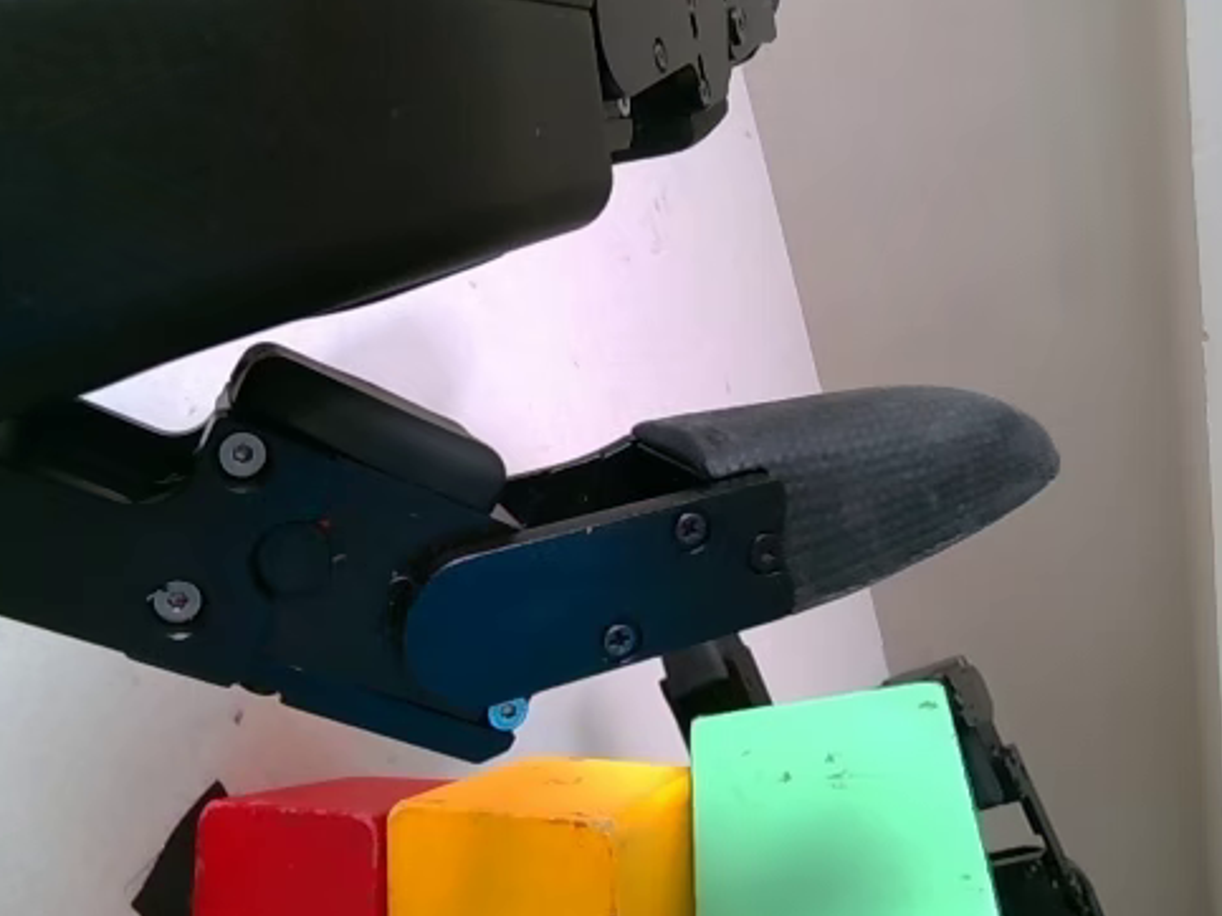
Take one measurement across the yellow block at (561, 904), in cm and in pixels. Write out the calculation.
Physical span ≈ 5.5 cm
Edge pixels: (390, 904), (691, 904)
Span in the image = 691 − 390 = 301 px
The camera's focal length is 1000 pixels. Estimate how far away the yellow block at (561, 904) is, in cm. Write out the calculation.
Distance = focal length × physical span ÷ span in the image = 1000 × 5.5 ÷ 301 = 18.3 cm
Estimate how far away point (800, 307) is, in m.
0.633
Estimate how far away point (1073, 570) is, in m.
0.646
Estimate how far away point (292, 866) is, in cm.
18.5
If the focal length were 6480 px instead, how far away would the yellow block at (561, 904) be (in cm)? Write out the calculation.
Distance = focal length × physical span ÷ span in the image = 6480 × 5.5 ÷ 301 = 118.4 cm
